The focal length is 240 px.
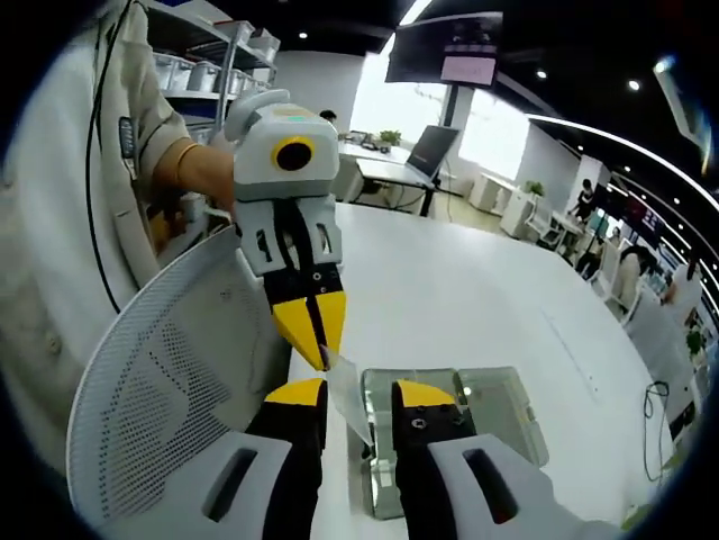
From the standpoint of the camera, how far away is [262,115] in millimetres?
118

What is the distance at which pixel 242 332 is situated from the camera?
0.786 feet

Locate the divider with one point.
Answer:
(346, 394)

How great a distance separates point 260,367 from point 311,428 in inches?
8.60

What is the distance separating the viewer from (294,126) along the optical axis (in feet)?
0.388

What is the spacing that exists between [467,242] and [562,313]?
1.253ft

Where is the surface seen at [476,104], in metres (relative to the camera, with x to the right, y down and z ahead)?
(2.400, -3.516, 3.509)

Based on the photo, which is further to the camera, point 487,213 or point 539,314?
point 487,213

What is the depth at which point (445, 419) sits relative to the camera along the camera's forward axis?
0.233ft

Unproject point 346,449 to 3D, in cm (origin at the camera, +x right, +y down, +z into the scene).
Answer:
(-1.4, 18.2, 20.1)

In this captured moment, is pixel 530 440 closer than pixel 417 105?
Yes

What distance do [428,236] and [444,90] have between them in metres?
4.659

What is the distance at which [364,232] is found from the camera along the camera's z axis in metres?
0.615

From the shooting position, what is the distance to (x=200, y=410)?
0.156m

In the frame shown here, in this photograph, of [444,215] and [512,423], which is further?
[444,215]

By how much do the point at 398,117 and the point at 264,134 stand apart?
188.07 inches

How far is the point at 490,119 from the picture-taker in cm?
363.4

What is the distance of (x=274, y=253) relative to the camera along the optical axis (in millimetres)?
151
